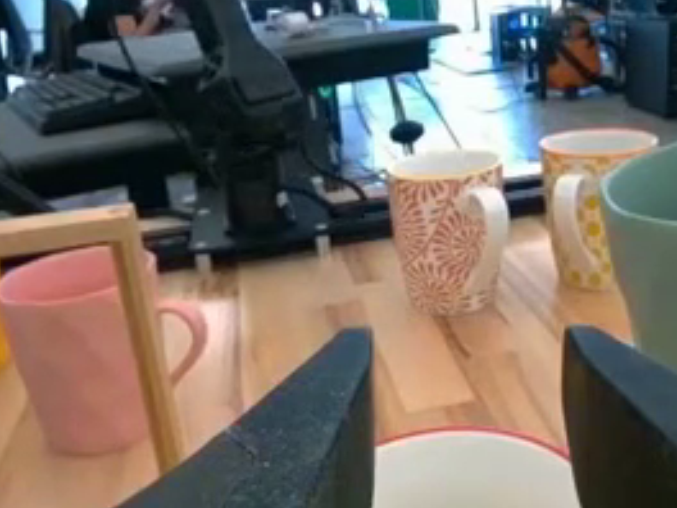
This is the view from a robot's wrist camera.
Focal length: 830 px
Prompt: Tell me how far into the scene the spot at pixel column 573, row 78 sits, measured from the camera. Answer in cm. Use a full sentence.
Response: Looking through the camera, the spot at pixel column 573, row 78 is about 511.8 centimetres away.

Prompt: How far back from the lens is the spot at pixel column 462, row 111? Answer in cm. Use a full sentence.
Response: The spot at pixel column 462, row 111 lies at roughly 490.8 centimetres from the camera.

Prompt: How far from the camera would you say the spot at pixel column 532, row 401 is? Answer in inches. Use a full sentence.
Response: The spot at pixel column 532, row 401 appears at a camera distance of 18.7 inches.

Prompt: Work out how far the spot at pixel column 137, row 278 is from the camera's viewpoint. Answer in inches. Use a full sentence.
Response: The camera sees the spot at pixel column 137, row 278 at a depth of 12.7 inches.

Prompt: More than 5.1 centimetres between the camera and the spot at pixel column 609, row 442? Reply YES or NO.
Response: YES.

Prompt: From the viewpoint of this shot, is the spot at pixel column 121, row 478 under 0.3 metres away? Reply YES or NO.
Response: NO.

